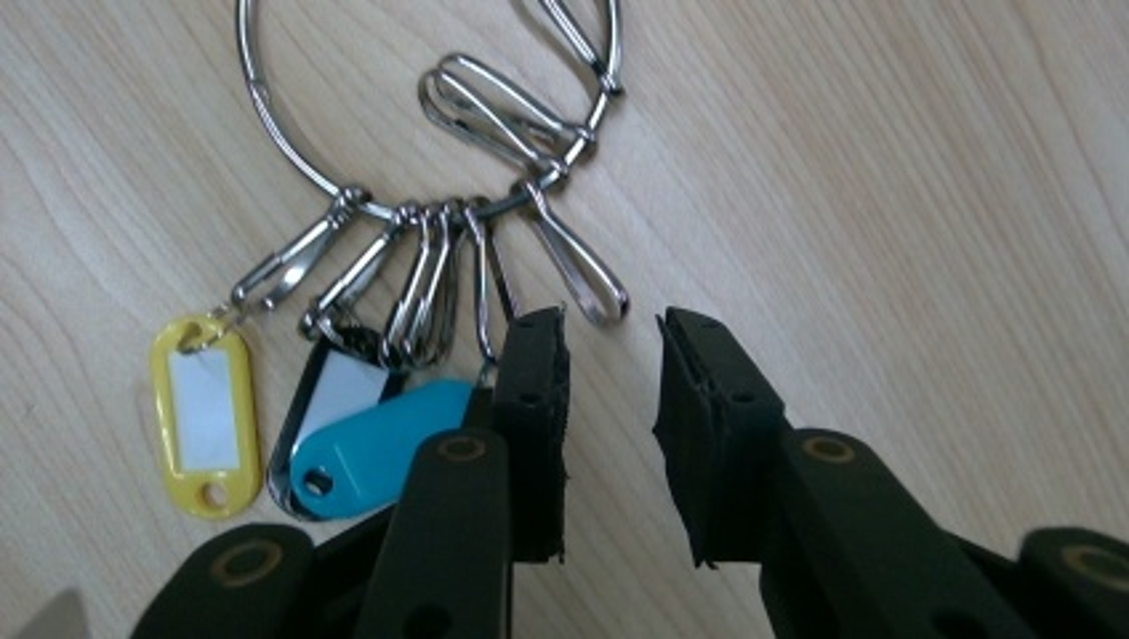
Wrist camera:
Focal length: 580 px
Query: From the camera's own point of view, is the yellow tag @ (x=201, y=376) toward its left or right?
1: right
2: left
Result: 2
Query: Would nudging the camera leftward bring the blue tag @ (x=350, y=461) closer to the middle of the view?
1: yes
2: no
Result: 1
